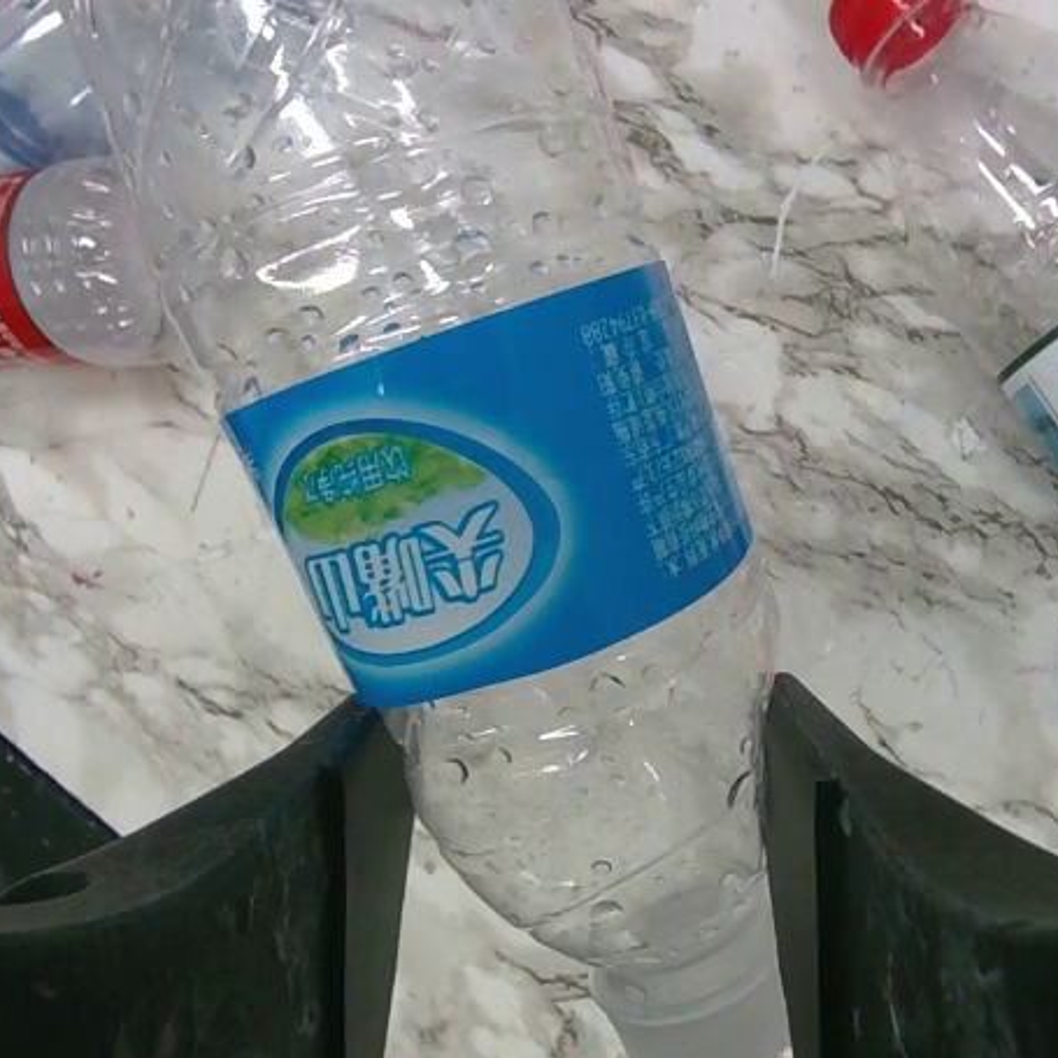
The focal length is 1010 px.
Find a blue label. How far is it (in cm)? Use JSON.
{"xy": [491, 475], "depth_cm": 10.7}
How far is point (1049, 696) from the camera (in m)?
0.274
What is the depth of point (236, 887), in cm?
7.7
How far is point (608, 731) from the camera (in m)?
0.116
